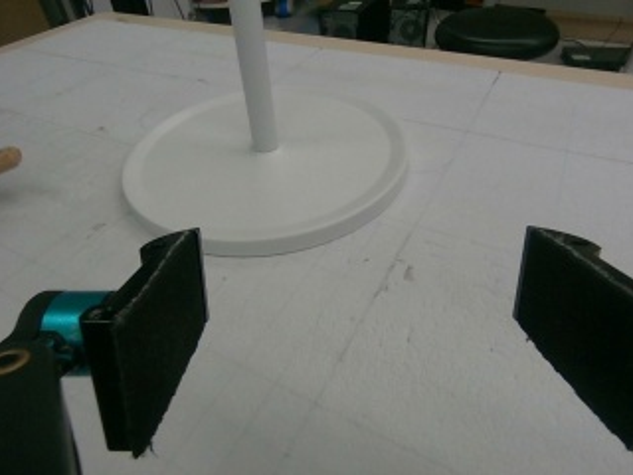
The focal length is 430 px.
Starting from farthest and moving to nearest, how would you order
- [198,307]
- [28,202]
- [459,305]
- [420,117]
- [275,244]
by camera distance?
1. [420,117]
2. [28,202]
3. [275,244]
4. [459,305]
5. [198,307]

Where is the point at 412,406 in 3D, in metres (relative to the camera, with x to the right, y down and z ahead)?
(0.040, 0.071, 0.180)

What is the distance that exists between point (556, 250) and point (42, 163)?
0.379 metres

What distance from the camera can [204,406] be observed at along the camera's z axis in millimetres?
185

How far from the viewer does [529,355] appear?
19.5 centimetres

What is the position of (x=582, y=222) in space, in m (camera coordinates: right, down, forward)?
(0.160, -0.009, 0.258)

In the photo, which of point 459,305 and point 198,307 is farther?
point 459,305

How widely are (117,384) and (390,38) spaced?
1.931 m

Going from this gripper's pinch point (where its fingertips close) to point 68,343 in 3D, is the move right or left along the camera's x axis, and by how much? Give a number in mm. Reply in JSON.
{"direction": "left", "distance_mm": 50}

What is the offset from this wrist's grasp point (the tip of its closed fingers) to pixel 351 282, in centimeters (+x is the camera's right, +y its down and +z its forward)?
(1.0, 1.8, 12.1)

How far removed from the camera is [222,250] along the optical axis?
0.250 meters

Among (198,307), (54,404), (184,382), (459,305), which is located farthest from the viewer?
(459,305)

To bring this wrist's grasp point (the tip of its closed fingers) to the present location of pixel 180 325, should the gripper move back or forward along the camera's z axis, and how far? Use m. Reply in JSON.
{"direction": "back", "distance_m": 0.028}

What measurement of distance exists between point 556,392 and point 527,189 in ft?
0.483

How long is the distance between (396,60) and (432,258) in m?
0.299

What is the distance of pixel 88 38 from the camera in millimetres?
584

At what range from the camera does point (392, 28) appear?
1744 mm

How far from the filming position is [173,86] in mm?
445

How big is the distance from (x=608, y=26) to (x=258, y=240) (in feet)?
7.485

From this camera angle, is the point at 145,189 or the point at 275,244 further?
the point at 145,189

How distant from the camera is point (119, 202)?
0.298 meters

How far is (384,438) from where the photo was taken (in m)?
0.171

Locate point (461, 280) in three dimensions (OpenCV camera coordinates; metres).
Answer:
(0.078, 0.023, 0.230)

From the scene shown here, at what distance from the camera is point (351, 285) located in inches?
9.10

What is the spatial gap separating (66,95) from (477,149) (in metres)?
0.408

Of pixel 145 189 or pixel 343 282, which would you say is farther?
pixel 145 189

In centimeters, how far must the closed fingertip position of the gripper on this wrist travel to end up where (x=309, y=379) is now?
9.9
